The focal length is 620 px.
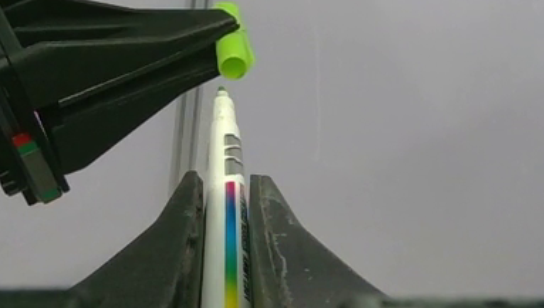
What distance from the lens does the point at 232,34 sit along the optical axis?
0.228 metres

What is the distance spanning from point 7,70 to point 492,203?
0.698 m

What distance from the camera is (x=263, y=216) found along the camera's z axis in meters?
0.112

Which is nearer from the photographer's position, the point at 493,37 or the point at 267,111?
the point at 493,37

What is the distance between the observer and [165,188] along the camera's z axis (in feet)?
3.292

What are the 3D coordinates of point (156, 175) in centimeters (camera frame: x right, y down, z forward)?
(-18.5, 3.3, 97.7)

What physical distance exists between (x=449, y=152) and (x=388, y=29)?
17.8 centimetres

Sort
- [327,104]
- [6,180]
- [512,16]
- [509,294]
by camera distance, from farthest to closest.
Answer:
[327,104] → [509,294] → [512,16] → [6,180]

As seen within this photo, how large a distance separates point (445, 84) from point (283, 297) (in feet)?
2.458

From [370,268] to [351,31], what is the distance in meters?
0.335

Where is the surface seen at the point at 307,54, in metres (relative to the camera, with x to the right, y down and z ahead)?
(0.049, -0.144, 0.880)

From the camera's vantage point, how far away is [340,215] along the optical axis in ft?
2.960

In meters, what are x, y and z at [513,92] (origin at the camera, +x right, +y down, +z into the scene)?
(0.286, -0.074, 0.746)

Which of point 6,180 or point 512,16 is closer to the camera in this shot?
point 6,180

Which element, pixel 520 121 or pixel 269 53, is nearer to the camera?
pixel 520 121

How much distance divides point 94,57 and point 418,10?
0.648 meters

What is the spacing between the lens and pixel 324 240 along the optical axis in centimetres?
92.4

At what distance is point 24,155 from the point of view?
0.210 m

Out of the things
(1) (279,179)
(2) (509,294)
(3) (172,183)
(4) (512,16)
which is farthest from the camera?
(3) (172,183)

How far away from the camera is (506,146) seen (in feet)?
2.507

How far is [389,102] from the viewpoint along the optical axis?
0.829 metres

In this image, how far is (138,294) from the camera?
0.247ft

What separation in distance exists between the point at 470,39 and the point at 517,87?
8.0cm
